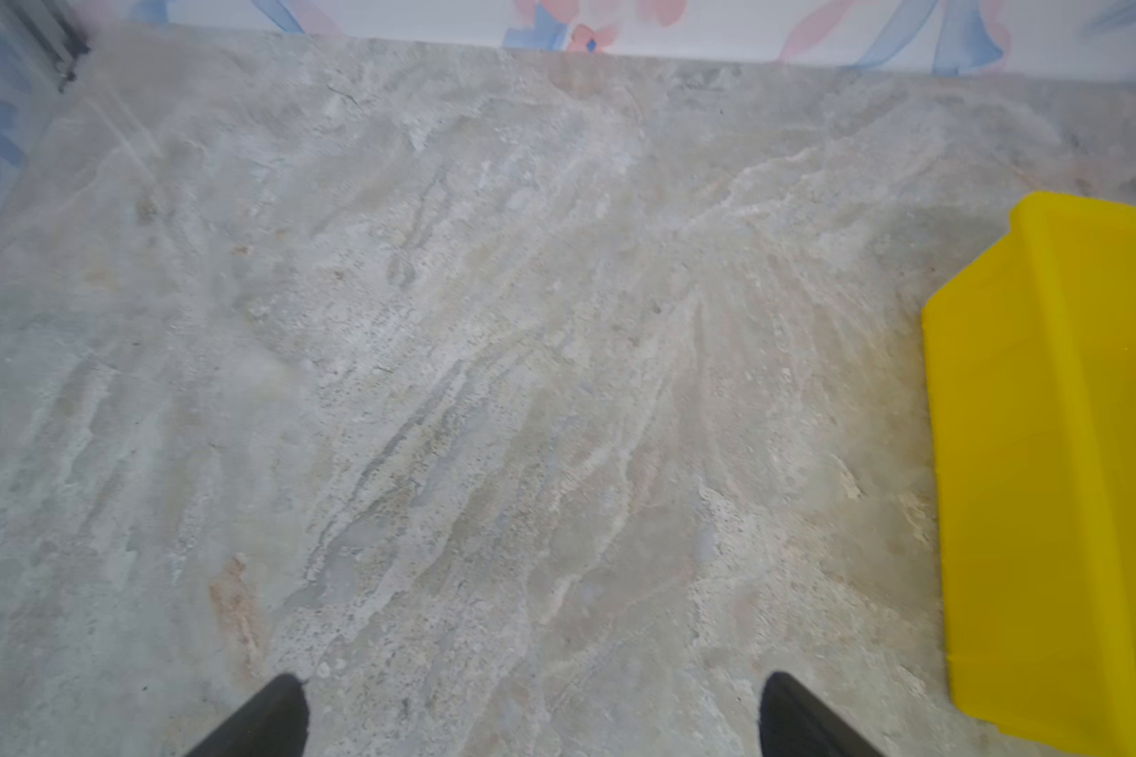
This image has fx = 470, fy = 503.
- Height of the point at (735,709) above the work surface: 0.0 cm
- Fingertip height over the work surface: 13.4 cm
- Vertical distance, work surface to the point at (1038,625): 5.1 cm
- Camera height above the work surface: 24.0 cm
